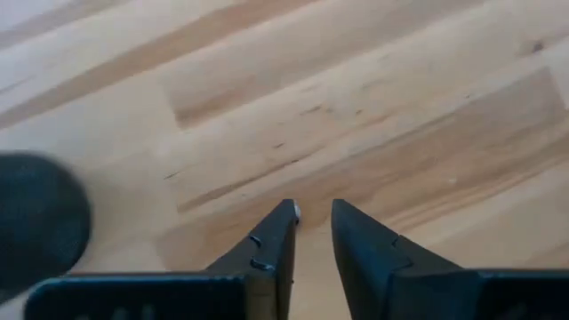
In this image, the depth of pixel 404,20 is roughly 192 millimetres.
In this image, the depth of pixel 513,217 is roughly 196 millimetres.
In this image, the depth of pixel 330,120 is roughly 187 millimetres.
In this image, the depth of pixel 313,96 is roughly 186 millimetres.
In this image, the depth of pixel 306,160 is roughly 185 millimetres.
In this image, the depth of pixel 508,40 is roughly 198 millimetres.
